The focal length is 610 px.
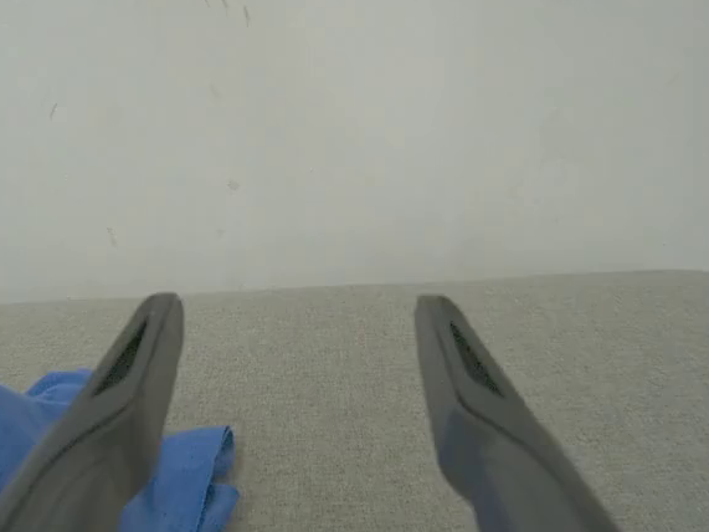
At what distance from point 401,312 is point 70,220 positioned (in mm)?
336

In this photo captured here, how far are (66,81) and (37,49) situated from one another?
0.034 metres

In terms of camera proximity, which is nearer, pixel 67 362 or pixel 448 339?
pixel 448 339

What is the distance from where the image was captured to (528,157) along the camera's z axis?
575mm

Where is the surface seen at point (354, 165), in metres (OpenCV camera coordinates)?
(-0.002, -0.092, 0.561)

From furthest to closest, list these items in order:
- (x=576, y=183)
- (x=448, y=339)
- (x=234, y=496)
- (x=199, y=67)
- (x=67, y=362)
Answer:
(x=576, y=183) > (x=199, y=67) > (x=67, y=362) > (x=234, y=496) > (x=448, y=339)

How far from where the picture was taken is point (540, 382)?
359 millimetres

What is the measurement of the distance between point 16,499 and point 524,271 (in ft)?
1.984

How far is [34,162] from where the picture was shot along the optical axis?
0.527 m

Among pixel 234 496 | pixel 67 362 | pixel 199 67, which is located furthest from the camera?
pixel 199 67

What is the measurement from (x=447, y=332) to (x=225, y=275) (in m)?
0.527

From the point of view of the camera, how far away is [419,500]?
277 mm

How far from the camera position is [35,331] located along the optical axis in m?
0.403

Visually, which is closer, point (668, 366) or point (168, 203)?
point (668, 366)

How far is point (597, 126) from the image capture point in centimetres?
56.8

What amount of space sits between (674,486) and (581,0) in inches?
15.44

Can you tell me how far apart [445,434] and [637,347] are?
35.0cm

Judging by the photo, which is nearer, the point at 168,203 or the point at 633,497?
the point at 633,497

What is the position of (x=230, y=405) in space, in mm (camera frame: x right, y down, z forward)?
(-68, 75, 329)

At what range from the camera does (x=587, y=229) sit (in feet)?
2.027

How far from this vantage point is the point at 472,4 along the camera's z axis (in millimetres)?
505

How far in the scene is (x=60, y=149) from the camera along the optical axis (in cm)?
52.4

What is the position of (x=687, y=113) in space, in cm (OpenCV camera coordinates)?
(29.9, -13.8, 57.0)
